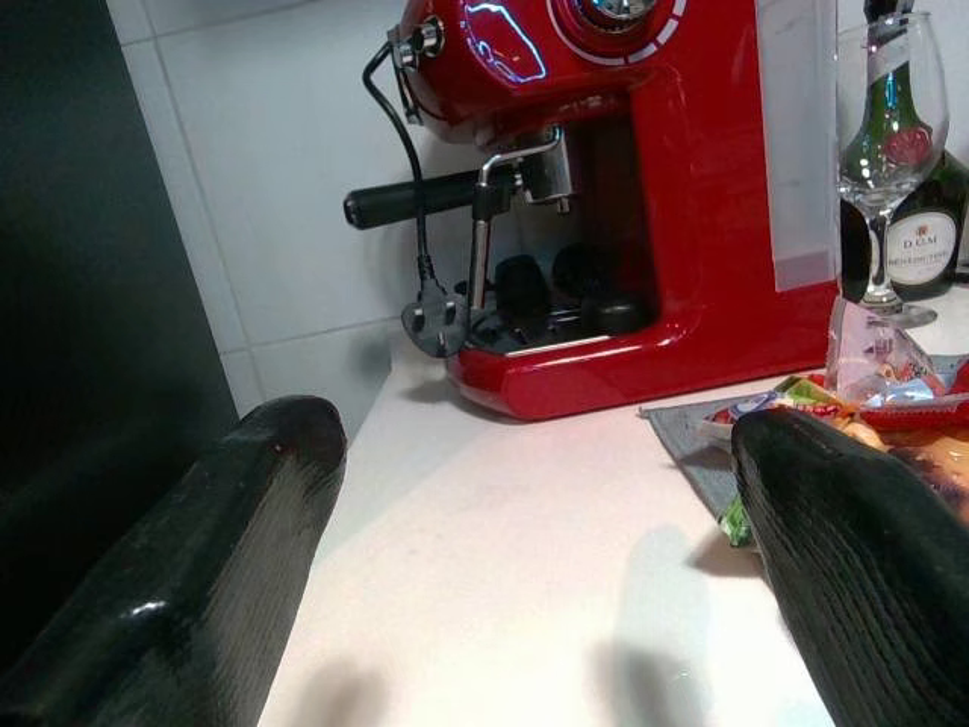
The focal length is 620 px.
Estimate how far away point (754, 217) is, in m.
0.353
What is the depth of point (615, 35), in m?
0.322
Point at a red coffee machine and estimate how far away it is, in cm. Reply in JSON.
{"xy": [613, 112], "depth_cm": 35.9}
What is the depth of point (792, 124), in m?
0.343
